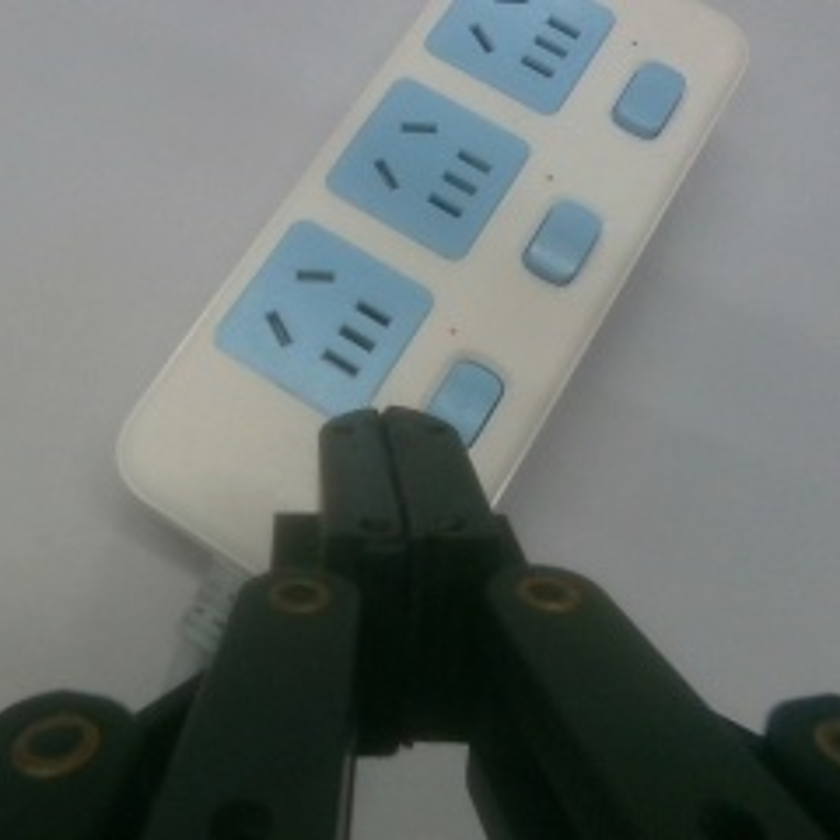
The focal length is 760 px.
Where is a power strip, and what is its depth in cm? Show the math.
Location: (446, 246)
Endpoints: (310, 169), (577, 361)
Apparent span = √((577 − 310)² + (361 − 169)²) = 329 px
Real span ≈ 6.9 cm
Depth = focal length × real span / apparent span = 760 × 6.9 / 329 = 15.9 cm
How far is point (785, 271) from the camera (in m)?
0.191
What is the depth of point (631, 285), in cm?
18.9
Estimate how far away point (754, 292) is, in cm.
18.9
